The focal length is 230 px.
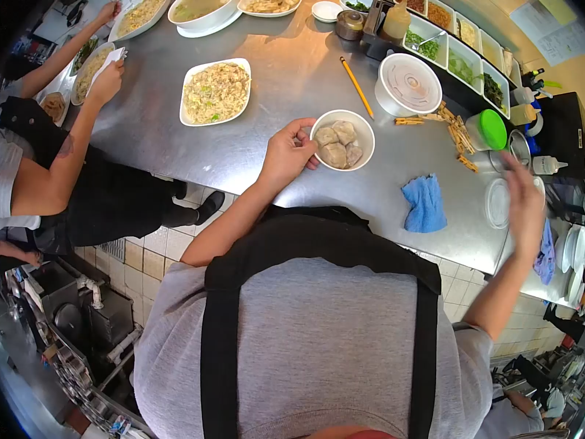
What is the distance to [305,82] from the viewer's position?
409 mm

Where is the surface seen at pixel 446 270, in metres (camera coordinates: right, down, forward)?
(1.100, 0.356, 1.300)

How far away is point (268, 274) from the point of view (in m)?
0.20

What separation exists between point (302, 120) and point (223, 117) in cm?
16.2

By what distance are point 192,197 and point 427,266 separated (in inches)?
53.05

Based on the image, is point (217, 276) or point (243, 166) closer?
point (217, 276)

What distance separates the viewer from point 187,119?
0.39m

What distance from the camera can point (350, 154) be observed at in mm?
388

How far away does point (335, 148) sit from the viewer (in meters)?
0.37

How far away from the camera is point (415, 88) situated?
334 millimetres

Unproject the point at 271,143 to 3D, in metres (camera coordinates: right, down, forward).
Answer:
(-0.032, -0.115, 0.324)

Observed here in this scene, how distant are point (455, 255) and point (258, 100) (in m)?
0.58

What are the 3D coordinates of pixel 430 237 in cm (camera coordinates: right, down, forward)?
(31.8, 3.9, 44.7)

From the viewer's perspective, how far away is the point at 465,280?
130.0 cm

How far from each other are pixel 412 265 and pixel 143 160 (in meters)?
0.57

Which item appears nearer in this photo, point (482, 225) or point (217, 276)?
point (217, 276)

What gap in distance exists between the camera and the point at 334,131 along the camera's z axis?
375mm

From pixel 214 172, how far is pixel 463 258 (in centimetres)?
62.4

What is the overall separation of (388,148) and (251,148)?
0.28 metres

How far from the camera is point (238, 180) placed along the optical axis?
43.8 cm
